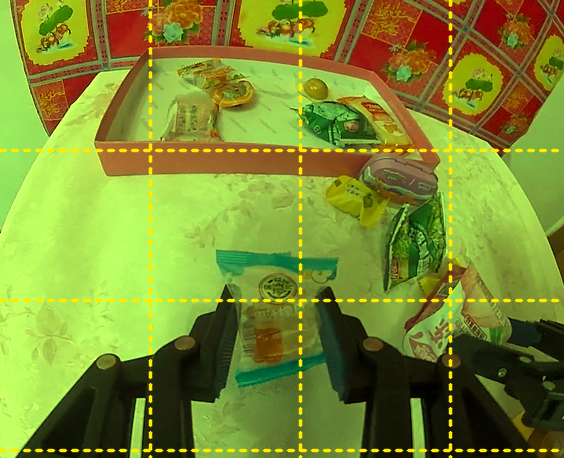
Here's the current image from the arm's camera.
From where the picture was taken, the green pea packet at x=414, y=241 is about 6.0 inches away.
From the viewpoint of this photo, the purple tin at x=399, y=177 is 6.6 inches away.
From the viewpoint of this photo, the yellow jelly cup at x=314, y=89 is 10.1 inches away.
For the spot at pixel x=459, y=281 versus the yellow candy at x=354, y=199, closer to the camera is the spot at pixel x=459, y=281.
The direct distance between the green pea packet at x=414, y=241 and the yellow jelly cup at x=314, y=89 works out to 7.7 inches.
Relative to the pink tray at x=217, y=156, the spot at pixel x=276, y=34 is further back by 2.9 inches.
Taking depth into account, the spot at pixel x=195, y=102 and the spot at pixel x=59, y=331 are 7.5 inches apart.
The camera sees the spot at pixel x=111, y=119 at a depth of 6.3 inches.
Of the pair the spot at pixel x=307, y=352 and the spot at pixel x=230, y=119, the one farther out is the spot at pixel x=230, y=119.
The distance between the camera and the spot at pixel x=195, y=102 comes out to 7.4 inches.
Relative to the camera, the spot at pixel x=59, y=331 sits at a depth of 3.9 inches.
